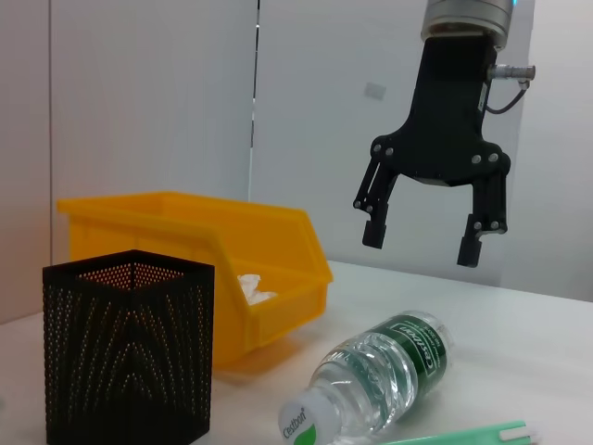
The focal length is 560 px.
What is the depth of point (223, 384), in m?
0.439
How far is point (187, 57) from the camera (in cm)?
73.6
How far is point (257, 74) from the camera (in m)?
0.891
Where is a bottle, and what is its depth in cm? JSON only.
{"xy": [369, 380], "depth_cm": 35.3}
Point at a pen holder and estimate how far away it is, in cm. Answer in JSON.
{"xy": [128, 319], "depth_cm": 29.5}
